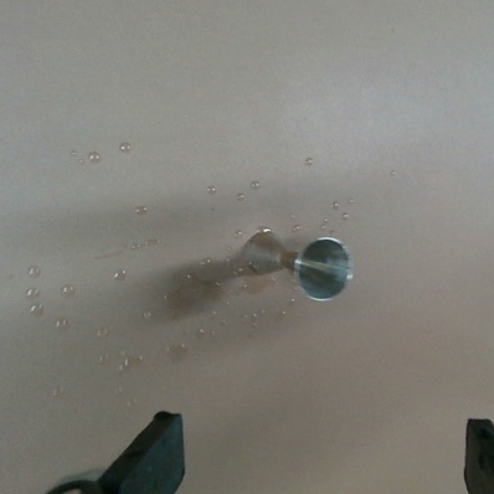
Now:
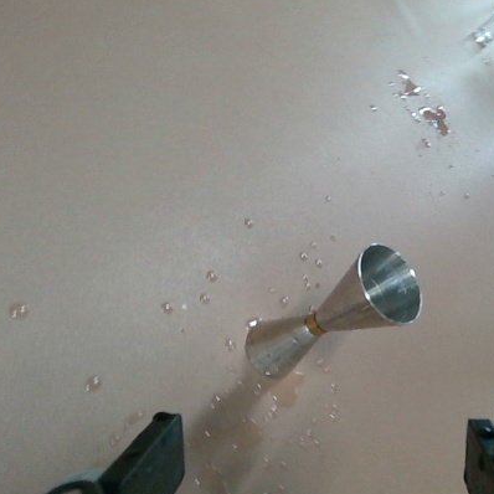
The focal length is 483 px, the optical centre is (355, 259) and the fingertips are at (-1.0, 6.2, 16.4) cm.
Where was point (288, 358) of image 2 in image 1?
[263, 266]
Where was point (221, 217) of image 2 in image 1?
[290, 148]
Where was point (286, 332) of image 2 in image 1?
[269, 250]
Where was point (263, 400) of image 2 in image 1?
[236, 279]
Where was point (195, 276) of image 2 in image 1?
[244, 179]
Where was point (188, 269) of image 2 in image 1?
[242, 172]
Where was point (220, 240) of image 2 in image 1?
[278, 163]
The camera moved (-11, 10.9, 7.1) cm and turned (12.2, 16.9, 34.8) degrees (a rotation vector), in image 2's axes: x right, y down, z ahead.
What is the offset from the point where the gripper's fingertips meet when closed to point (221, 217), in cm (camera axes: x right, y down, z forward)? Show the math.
In image 1: (290, 148)
Lens distortion: small
Corrected for the turn = (290, 148) rotated by (-12.2, -16.9, -34.8) degrees = (118, 348)
Parallax in y = 348 - 217 = 131 px
Pixels from centre = 348 - 259 = 89 px
Depth = (focal length * move down - pixels from centre * move ahead) / parallax = (483 * 10.9 - 89 * 7.1) / 131 = (5264.7 - 631.9) / 131 = 4632.8 / 131 = 35.4 cm
Right of the camera = (x - centre x) * depth / focal length = (221 - 355) * 35.4 / 483 = -9.8 cm
Down from the camera = (y - centre y) * depth / focal length = (217 - 259) * 35.4 / 483 = -3.1 cm
Offset = (right, down, depth) - fingertips = (-9.8, -3.1, 35.4) - (-1.0, 6.2, 16.4) = (-8.8, -9.3, 19.0) cm
Would closing now pinch that exact spot? no
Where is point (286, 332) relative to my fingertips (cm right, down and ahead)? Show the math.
In image 1: (269, 250)
Lens distortion: small
Corrected for the turn = (269, 250) rotated by (-12.2, -16.9, -34.8) degrees = (158, 457)
Parallax in x = 158 - 286 = -128 px
Pixels from centre = 158 - 355 = -197 px
Depth = (focal length * move right - pixels from centre * move ahead) / parallax = (483 * (-11) - (-197) * 7.1) / (-128) = (-5313 - (-1398.7)) / (-128) = -3914.3 / (-128) = 30.6 cm
Right of the camera = (x - centre x) * depth / focal length = (286 - 355) * 30.6 / 483 = -4.4 cm
Down from the camera = (y - centre y) * depth / focal length = (332 - 259) * 30.6 / 483 = 4.6 cm
Offset = (right, down, depth) - fingertips = (-4.4, 4.6, 30.6) - (-1.0, 6.2, 16.4) = (-3.4, -1.6, 14.2) cm
Would closing now pinch that exact spot? no
